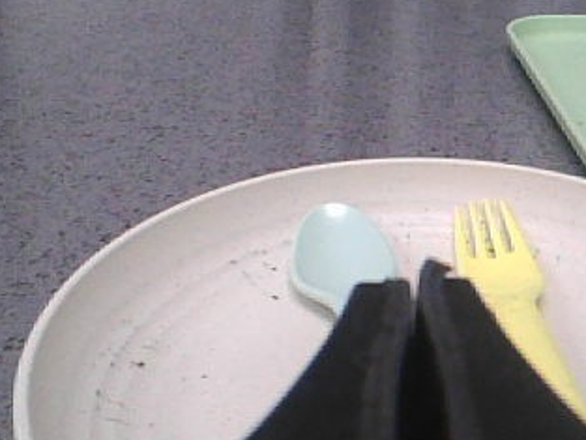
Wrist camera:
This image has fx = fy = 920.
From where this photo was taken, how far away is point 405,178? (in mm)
323
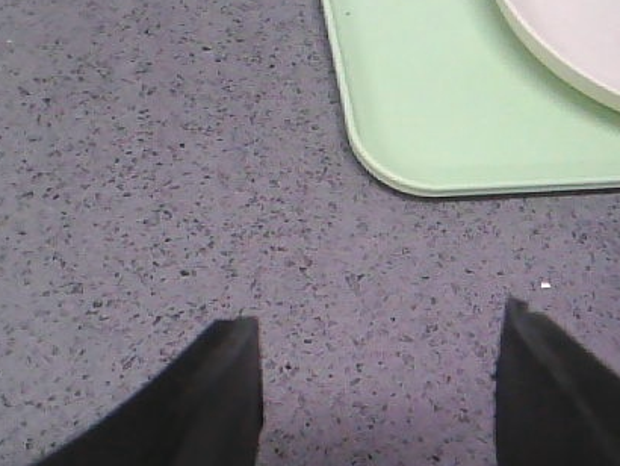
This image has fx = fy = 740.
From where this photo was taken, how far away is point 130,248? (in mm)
291
